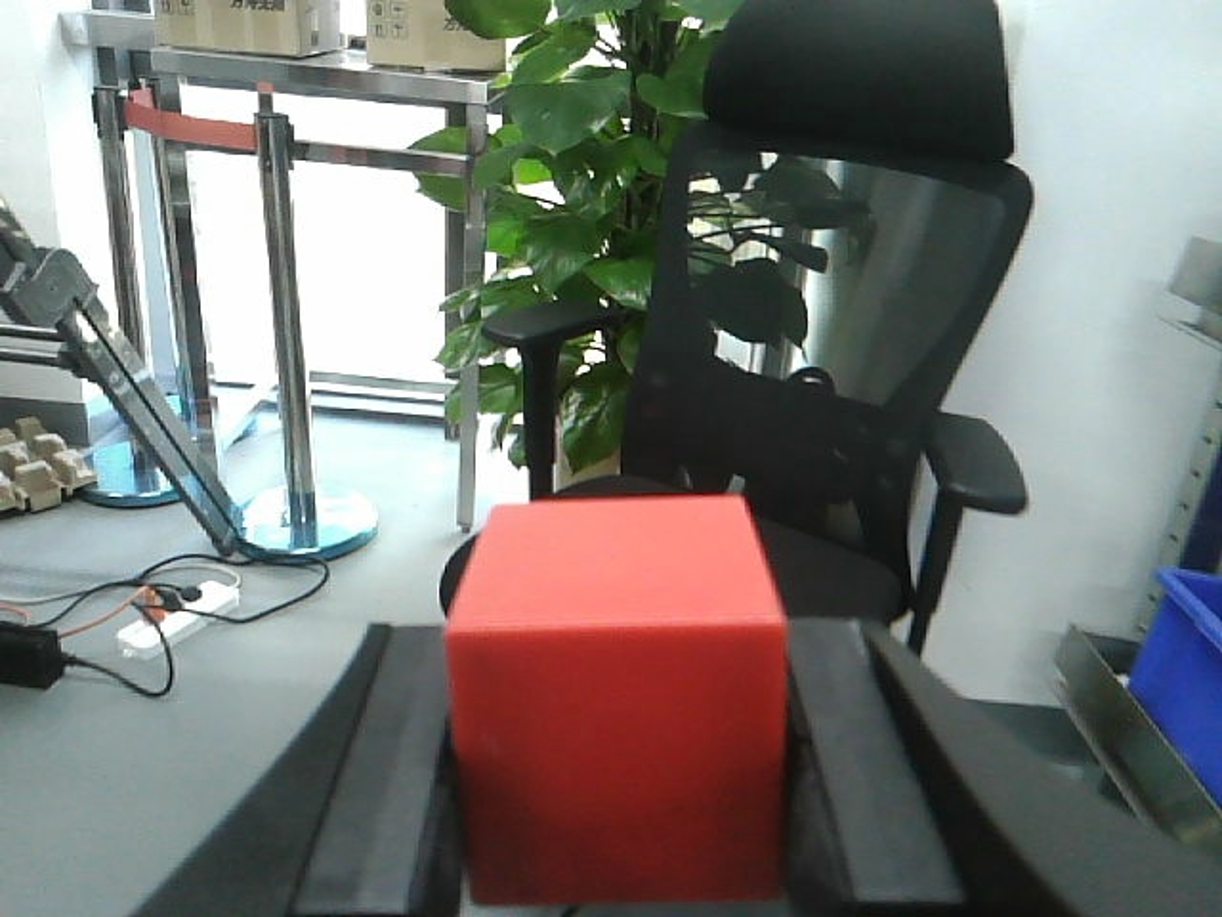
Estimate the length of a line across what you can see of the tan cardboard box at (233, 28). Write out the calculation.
Physical size ≈ 32.5 cm
Opposite edges: (157, 28), (338, 28)
Size in pixels = 338 − 157 = 181 px
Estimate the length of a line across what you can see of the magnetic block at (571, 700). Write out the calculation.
Physical size ≈ 3.1 cm
Opposite edges: (452, 703), (786, 696)
Size in pixels = √((786 − 452)² + (703 − 696)²) = 334 px
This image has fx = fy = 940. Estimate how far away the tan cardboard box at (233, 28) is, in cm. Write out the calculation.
Distance from the camera = focal length × physical size / size in pixels = 940 × 32.5 / 181 = 168.8 cm
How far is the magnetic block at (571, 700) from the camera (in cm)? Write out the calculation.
Distance from the camera = focal length × physical size / size in pixels = 940 × 3.1 / 334 = 8.7 cm
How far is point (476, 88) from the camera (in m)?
1.721
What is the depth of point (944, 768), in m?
0.082
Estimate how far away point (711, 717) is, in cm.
8.9
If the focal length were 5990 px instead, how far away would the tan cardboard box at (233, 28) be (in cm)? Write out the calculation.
Distance from the camera = focal length × physical size / size in pixels = 5990 × 32.5 / 181 = 1075.6 cm
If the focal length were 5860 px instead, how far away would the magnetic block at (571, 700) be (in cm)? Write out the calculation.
Distance from the camera = focal length × physical size / size in pixels = 5860 × 3.1 / 334 = 54.4 cm
